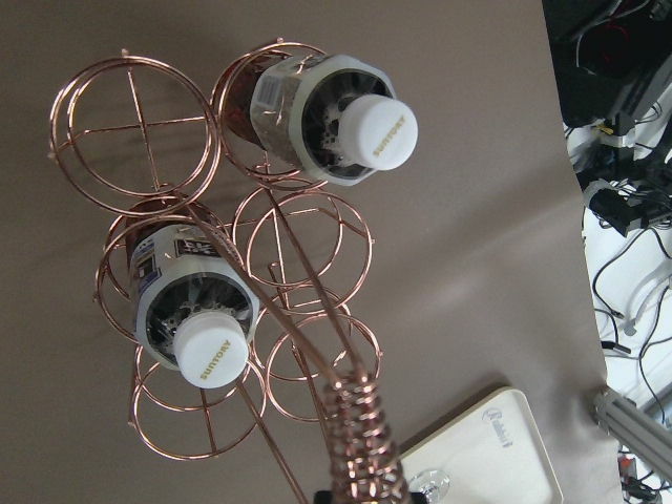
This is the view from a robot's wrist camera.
(1) the point at (x=236, y=305) vs the point at (x=216, y=468), which is further away
Tell me briefly.
Solution: I think the point at (x=216, y=468).
(2) the point at (x=119, y=185) vs the point at (x=491, y=132), which is further away
Tell me briefly.
Solution: I think the point at (x=491, y=132).
(3) the point at (x=645, y=146) vs the point at (x=616, y=56), which is further away
Tell me briefly.
Solution: I think the point at (x=645, y=146).
(4) is the camera less than 200 millimeters away from the point at (x=455, y=347)
Yes or no?
Solution: no
(5) What's the spatial distance between the point at (x=616, y=56) and the point at (x=645, y=146)? Tell me briefly.
Solution: Roughly 275 millimeters.
